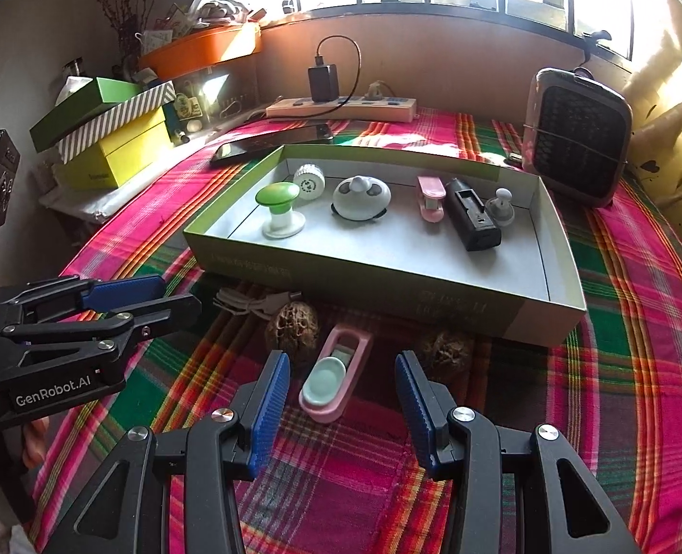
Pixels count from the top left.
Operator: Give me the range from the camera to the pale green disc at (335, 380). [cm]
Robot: 11.7 cm.
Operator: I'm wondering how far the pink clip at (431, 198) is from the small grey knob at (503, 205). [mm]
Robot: 58 mm.
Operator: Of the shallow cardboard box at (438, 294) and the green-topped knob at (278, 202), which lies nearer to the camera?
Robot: The shallow cardboard box.
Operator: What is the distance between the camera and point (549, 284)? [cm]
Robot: 15.8 cm.
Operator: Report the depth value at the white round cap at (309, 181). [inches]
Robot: 9.4 in.
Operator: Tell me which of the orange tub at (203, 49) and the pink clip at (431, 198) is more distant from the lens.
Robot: The orange tub.
